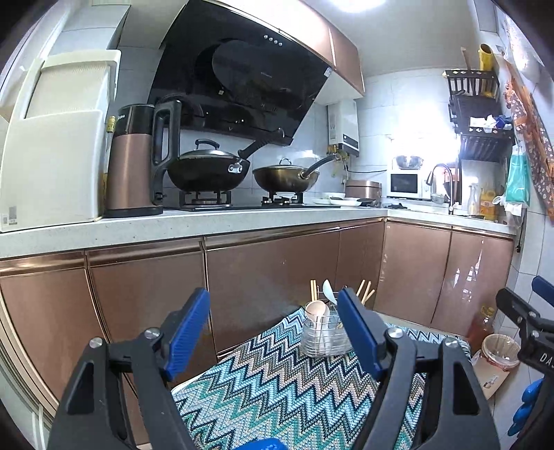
Query: Depth estimate for the point at [292, 123], please. Report lengths in metres. Return JSON.
Result: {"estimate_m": 1.143}
Query: Between the point at [226, 83] and the point at [200, 262], which is further from where the shot was taken? Return JSON.
Result: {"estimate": "point at [226, 83]"}
Query: In this image, is the point at [136, 81] over 2m away from the camera? Return JSON.
Result: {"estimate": false}
Query: How far is the point at [211, 287] from me, looking through this camera, in metres? Return JSON.
Result: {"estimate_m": 0.471}
